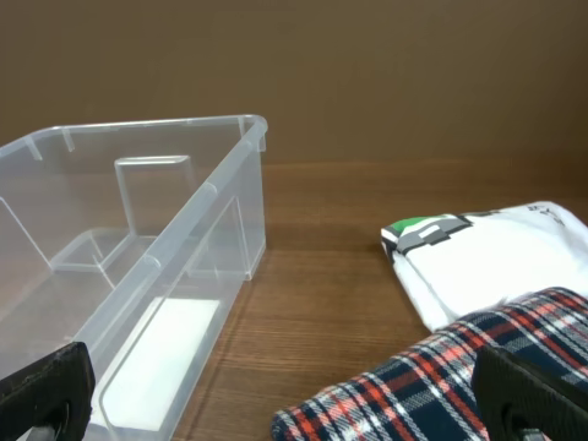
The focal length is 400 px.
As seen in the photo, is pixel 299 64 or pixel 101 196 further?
pixel 299 64

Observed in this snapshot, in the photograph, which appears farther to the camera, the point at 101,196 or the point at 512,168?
the point at 512,168

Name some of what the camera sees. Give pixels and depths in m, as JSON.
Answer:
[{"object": "plaid garment", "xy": [433, 379], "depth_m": 0.208}]

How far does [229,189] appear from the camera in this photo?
299mm

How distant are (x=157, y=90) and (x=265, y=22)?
192 mm

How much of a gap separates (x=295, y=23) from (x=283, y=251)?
0.29 m

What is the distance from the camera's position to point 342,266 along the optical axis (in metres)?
0.39

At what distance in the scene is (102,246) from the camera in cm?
46.7

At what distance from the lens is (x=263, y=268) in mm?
400

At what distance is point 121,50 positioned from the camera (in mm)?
560

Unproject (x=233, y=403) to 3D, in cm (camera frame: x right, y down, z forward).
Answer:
(-4.2, 12.7, 27.5)

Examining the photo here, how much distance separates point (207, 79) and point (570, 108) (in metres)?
0.48

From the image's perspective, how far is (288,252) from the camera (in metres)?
0.42

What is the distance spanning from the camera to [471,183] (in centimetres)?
50.3

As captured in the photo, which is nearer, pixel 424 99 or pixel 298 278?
pixel 298 278

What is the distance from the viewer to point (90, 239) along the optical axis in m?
0.48

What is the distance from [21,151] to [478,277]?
45.8 centimetres

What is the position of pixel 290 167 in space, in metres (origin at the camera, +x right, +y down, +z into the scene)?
(-0.005, -0.081, 0.605)
